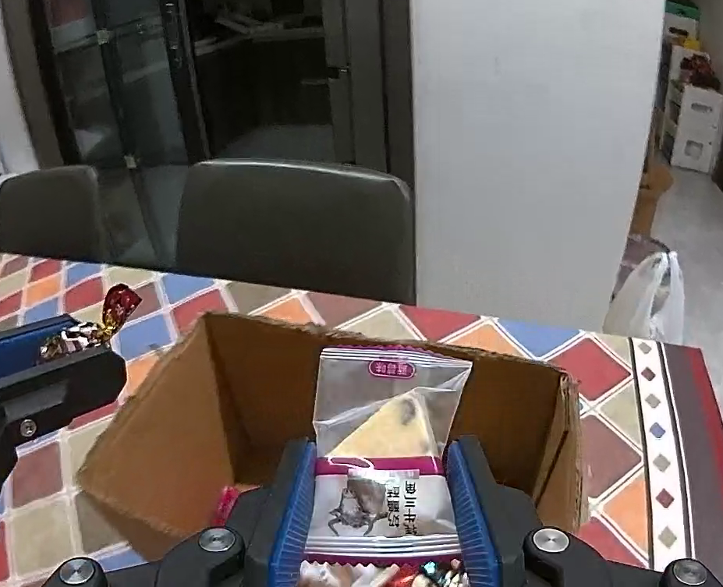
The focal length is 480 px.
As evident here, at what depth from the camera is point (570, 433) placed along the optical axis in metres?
0.214

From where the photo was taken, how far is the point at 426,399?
12.4cm

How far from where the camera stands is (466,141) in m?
1.154

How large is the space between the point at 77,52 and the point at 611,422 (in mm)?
1928

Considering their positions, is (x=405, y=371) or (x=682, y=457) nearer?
(x=405, y=371)

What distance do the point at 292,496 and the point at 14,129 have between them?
7.174ft

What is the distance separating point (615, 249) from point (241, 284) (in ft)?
3.456

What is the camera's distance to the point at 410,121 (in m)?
1.167

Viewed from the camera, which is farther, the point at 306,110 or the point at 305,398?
the point at 306,110

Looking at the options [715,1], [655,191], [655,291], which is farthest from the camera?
[715,1]

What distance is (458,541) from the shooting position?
3.95 inches

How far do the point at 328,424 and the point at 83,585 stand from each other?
0.078 metres

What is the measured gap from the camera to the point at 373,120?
4.393 ft

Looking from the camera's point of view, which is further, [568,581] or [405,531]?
[405,531]

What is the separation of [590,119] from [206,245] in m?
0.916

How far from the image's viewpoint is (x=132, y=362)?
0.487 m

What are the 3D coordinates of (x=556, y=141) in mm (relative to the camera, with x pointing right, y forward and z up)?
(476, 1077, 381)

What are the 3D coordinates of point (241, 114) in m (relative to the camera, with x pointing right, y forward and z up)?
(-0.871, 3.234, 1.292)

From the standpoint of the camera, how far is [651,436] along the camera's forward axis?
14.04 inches

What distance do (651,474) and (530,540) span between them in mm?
347

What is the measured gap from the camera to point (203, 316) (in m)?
0.302

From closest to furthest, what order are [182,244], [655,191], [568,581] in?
[568,581] → [182,244] → [655,191]

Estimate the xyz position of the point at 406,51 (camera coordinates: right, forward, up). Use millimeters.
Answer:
(103, 1055, 587)
